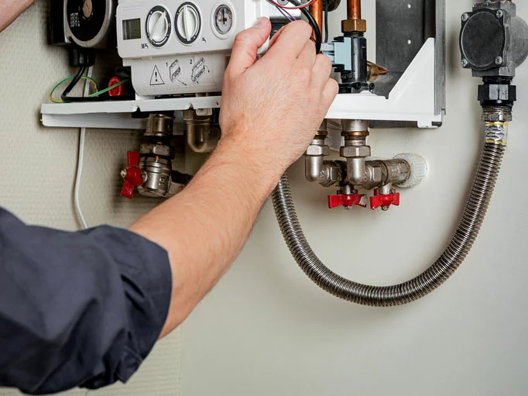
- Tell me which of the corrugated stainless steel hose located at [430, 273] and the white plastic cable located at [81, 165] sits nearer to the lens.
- The corrugated stainless steel hose.
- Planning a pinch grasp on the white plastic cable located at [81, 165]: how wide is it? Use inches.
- 0.3 in.
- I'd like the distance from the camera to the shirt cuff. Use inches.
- 33.7 in.
